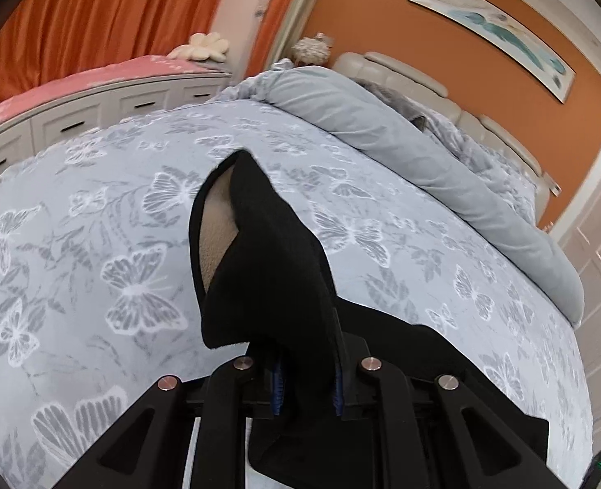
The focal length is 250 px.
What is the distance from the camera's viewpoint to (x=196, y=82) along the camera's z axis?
1.331 meters

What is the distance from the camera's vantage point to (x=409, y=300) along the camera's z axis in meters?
0.344

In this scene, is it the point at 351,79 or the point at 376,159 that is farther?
the point at 351,79

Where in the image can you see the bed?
[83,237]

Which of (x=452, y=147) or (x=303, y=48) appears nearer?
(x=452, y=147)

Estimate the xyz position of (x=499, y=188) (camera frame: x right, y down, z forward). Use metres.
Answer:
(0.952, -0.274, 0.917)

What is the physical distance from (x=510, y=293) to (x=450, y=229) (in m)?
0.257

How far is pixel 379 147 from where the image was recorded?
2.525ft

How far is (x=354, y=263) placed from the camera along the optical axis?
36.4cm

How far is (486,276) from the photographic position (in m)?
0.499

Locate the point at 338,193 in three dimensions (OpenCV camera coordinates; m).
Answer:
(0.077, -0.105, 0.507)

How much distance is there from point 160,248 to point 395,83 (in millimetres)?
1679

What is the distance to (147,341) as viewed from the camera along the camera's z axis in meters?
0.186

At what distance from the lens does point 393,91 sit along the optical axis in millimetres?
1027

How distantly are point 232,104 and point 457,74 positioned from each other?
1605 mm

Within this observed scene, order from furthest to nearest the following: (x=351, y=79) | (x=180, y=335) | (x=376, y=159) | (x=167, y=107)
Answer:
(x=167, y=107) → (x=351, y=79) → (x=376, y=159) → (x=180, y=335)

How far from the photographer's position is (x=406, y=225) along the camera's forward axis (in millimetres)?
514

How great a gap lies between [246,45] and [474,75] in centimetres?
166.5
